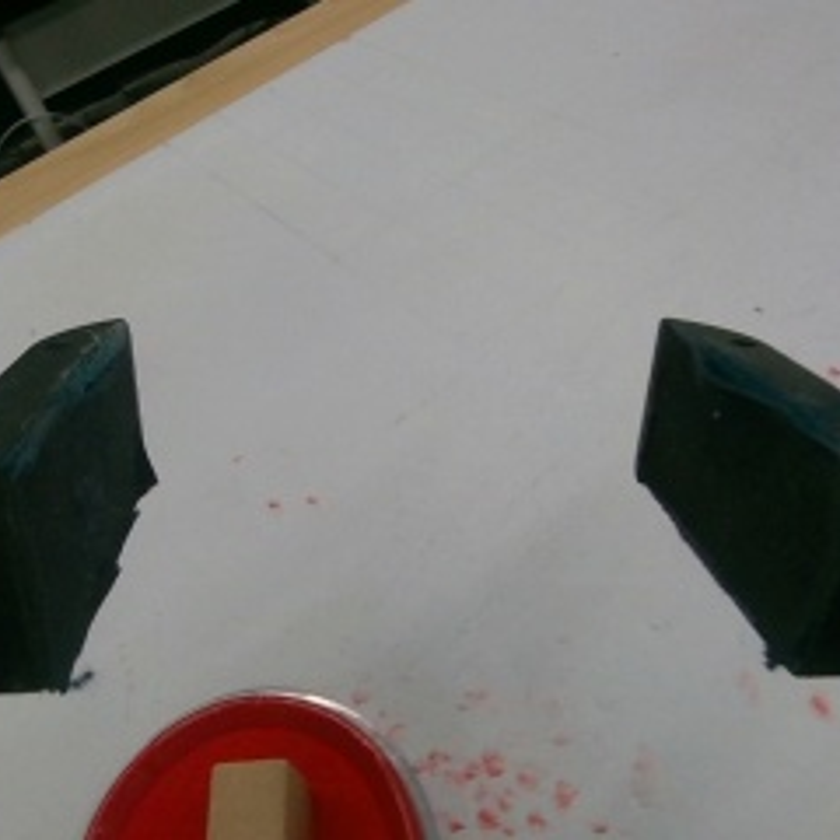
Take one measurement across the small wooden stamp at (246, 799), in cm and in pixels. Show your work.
Physical size ≈ 2.0 cm
Edge pixels: (211, 799), (309, 799)
Size in the image = 309 - 211 = 98 px
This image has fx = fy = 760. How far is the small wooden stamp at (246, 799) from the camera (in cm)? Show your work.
Depth = focal length × physical size / size in the image = 760 × 2.0 / 98 = 15.5 cm
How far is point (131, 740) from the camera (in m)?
0.193
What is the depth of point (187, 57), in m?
1.586
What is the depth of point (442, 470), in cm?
22.5
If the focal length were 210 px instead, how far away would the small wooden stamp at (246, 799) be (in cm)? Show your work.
Depth = focal length × physical size / size in the image = 210 × 2.0 / 98 = 4.3 cm
